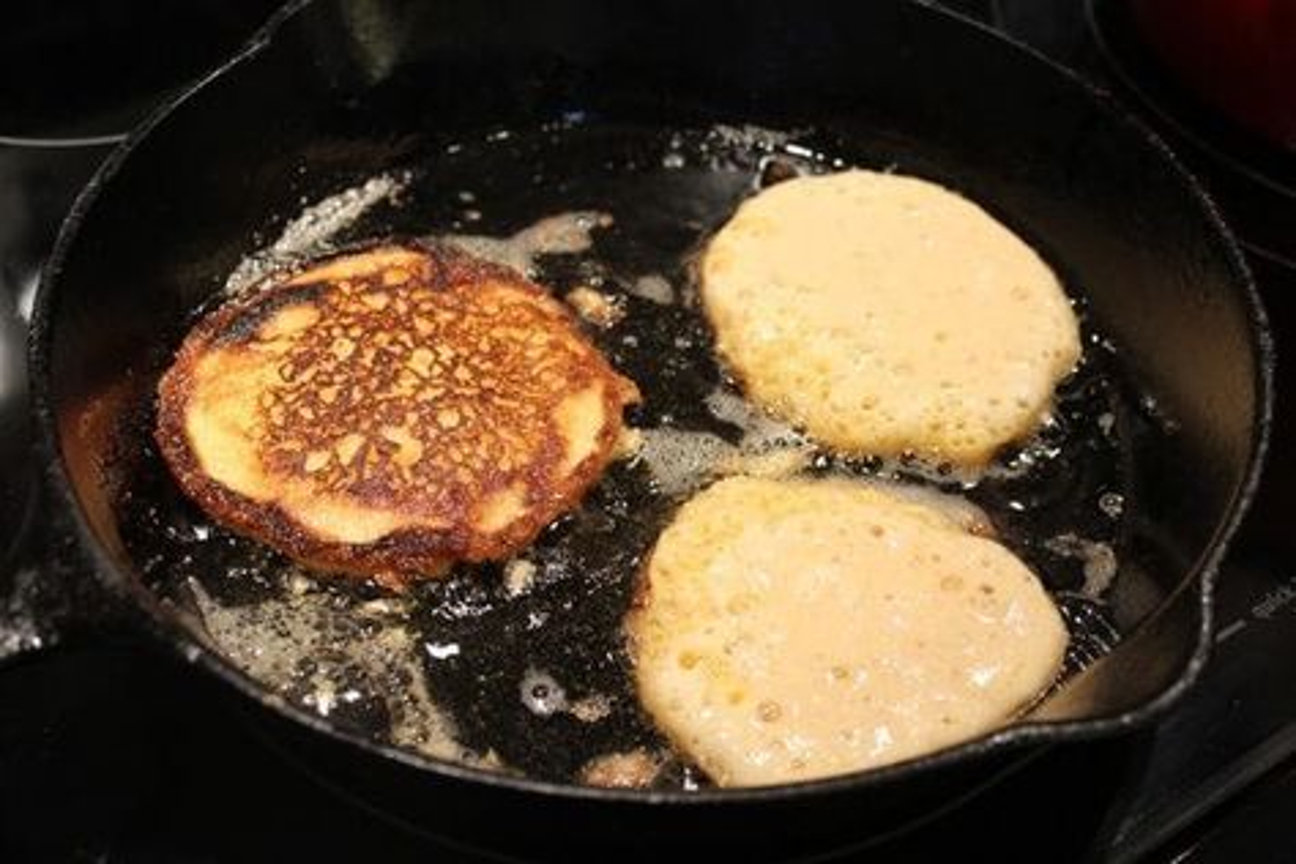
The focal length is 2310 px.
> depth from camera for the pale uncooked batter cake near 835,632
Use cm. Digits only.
46.5
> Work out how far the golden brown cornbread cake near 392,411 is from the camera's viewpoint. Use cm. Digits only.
49.6
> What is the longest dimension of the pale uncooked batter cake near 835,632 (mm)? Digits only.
88
